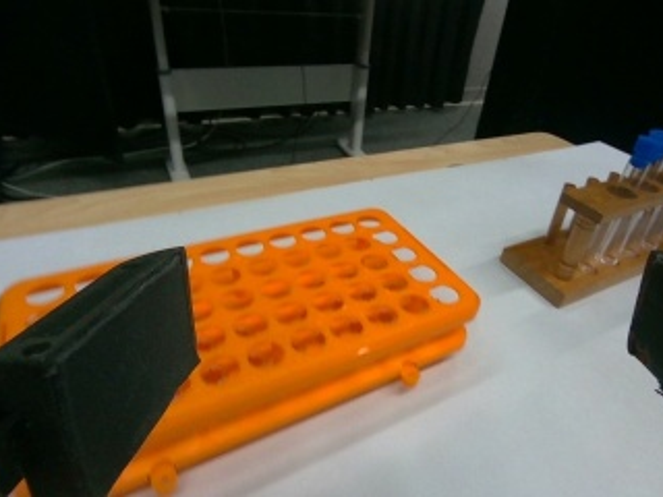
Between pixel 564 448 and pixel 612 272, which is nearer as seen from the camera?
pixel 564 448

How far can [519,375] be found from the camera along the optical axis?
280 mm

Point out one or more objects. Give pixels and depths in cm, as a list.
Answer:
- orange rack (272,319): 24.5 cm

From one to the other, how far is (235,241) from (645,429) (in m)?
0.278

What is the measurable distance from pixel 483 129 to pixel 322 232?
4.788 feet

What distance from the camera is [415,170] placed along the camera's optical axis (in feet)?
1.859

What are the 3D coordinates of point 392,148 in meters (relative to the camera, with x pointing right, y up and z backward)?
(0.298, 0.484, -2.155)

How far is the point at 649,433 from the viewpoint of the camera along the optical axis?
24.8cm

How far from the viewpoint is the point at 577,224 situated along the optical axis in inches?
12.46

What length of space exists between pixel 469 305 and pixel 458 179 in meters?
0.280

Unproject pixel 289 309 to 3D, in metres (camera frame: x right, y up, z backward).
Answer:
(-0.023, -0.034, -0.256)

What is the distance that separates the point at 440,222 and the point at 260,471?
0.281 m

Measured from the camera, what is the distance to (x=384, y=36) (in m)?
2.266

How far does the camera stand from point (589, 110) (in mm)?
1177

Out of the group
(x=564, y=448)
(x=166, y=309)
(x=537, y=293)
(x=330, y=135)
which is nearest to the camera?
(x=166, y=309)

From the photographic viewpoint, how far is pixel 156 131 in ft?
7.057

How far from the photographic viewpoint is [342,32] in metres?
2.137

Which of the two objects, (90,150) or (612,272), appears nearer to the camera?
(612,272)
